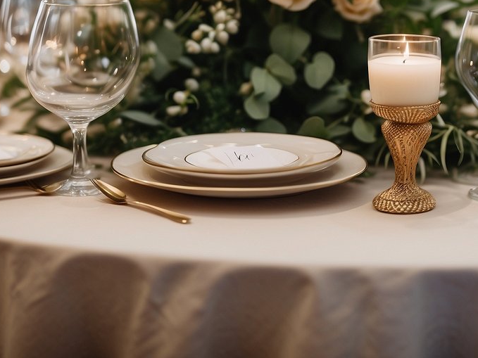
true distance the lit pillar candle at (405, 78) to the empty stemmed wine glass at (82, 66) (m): 0.36
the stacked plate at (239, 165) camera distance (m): 1.45
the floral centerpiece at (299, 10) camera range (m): 1.70
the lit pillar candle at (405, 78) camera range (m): 1.41
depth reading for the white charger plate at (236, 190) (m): 1.40
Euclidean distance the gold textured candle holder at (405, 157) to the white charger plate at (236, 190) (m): 0.19
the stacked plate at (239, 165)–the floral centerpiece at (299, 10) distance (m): 0.32
